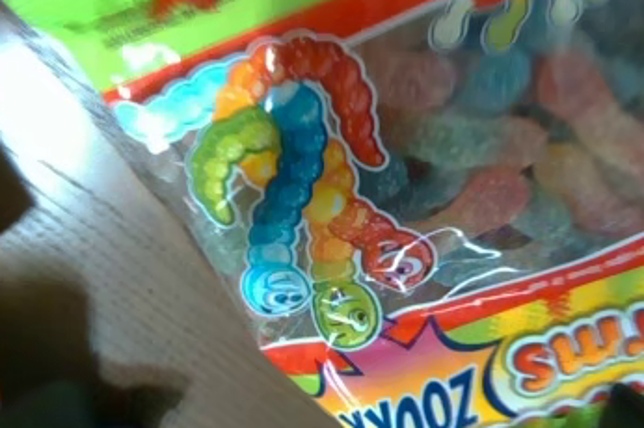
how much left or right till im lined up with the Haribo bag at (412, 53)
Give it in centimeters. 1.6 cm right
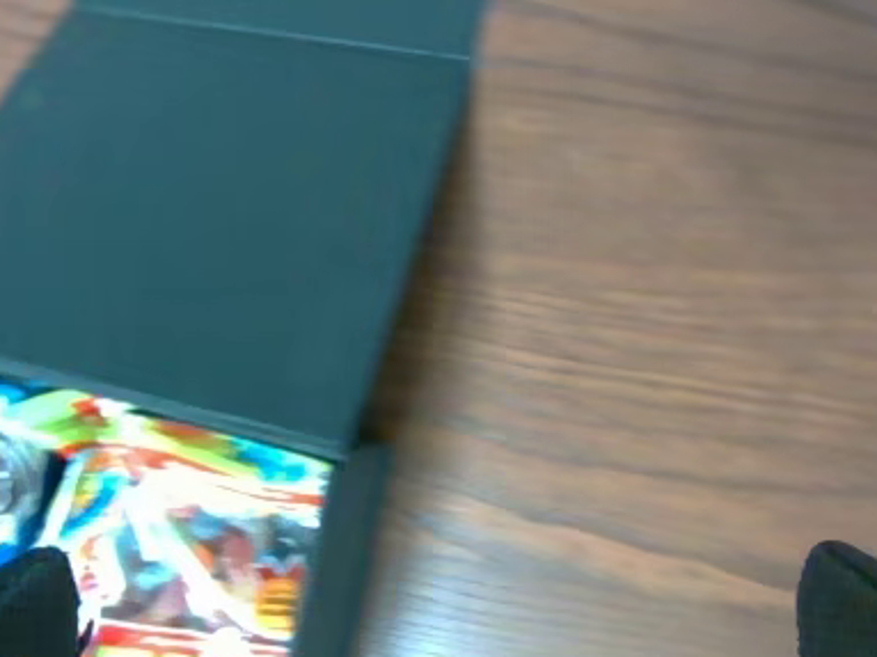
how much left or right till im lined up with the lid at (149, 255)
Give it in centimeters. 10.5 cm left
